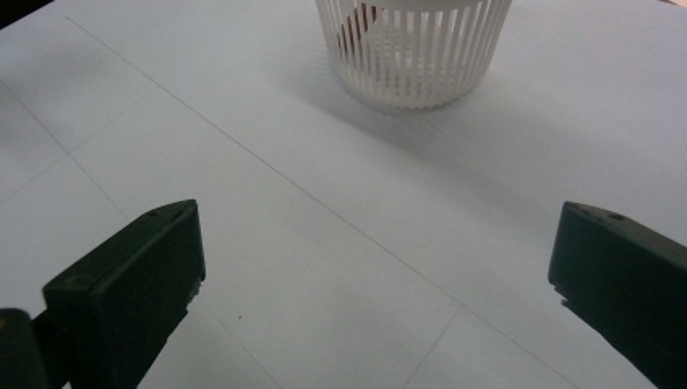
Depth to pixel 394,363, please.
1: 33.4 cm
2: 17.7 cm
2: 17.7 cm
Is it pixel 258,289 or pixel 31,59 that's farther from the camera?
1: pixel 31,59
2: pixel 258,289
1: pixel 31,59
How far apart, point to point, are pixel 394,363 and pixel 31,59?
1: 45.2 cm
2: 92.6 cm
1: 45.2 cm
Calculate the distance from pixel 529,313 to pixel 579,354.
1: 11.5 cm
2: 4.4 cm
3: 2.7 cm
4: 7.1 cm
3: 2.7 cm
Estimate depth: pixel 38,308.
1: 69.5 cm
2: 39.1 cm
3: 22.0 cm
3: 22.0 cm
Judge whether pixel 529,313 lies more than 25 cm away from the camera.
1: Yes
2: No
2: No
